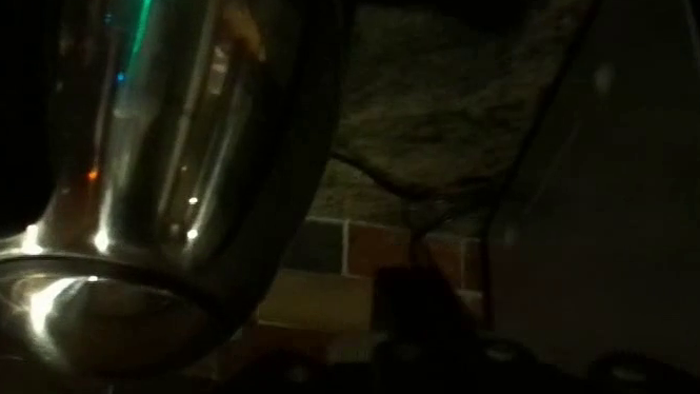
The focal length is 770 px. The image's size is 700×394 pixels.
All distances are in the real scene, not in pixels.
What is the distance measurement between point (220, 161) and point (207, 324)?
0.05 meters

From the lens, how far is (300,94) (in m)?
0.26

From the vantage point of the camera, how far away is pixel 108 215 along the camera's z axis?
0.21m

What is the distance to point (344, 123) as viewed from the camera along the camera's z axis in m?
0.53

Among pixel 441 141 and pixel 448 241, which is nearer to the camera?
pixel 441 141

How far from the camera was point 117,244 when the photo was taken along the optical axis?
214 millimetres

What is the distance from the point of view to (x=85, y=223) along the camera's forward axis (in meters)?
0.21

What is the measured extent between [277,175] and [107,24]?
7.0 cm

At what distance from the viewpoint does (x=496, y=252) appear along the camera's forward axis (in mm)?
624

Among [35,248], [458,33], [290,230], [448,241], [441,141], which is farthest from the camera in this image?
[448,241]

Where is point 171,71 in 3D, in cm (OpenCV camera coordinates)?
(-5.5, -3.9, 23.5)

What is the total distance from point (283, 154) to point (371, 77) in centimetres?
24.5

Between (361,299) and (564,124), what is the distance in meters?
0.22

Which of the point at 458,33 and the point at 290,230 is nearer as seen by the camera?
the point at 290,230

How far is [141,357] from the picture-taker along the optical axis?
0.23 meters

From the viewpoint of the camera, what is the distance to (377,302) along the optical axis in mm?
156

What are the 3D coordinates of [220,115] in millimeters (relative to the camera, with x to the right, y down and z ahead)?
(-41, -25, 239)

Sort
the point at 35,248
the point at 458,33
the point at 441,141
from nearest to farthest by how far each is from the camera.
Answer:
1. the point at 35,248
2. the point at 458,33
3. the point at 441,141

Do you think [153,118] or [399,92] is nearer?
[153,118]

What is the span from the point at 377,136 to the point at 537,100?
0.346 feet

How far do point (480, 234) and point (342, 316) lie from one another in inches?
5.74

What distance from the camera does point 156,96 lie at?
23.1cm

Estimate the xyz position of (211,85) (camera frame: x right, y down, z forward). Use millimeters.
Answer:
(-44, -35, 240)
